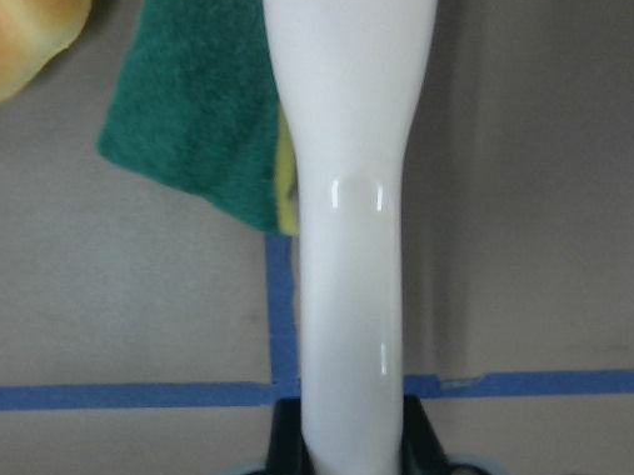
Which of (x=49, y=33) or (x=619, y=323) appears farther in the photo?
(x=619, y=323)

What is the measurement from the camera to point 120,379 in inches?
8.10

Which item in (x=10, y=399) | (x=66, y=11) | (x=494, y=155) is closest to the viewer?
(x=66, y=11)

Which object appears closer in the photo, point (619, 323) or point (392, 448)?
point (392, 448)

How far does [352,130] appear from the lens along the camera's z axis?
0.124 meters

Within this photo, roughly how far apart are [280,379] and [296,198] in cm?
7.0

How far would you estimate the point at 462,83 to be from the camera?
0.178 m

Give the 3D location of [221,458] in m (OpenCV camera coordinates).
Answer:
(-0.035, 0.082, 0.216)

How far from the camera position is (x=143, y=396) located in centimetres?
20.8

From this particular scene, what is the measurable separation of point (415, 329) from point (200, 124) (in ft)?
0.330

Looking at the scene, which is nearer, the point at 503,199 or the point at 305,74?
the point at 305,74

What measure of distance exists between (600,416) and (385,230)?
14.1 cm

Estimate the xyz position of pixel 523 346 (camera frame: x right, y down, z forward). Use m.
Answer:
(0.072, 0.038, 0.206)

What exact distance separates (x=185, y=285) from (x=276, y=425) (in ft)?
0.231

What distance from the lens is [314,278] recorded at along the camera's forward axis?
0.129m

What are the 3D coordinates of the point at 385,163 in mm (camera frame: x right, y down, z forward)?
(15, -16, 127)

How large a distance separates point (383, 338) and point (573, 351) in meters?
0.111

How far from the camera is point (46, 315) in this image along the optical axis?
0.198 metres

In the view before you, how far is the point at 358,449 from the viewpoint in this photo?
5.03 inches

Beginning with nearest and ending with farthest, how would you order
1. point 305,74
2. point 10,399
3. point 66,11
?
point 305,74, point 66,11, point 10,399

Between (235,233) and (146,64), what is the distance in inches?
2.36

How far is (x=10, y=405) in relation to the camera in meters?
0.208

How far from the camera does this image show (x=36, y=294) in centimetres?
19.5
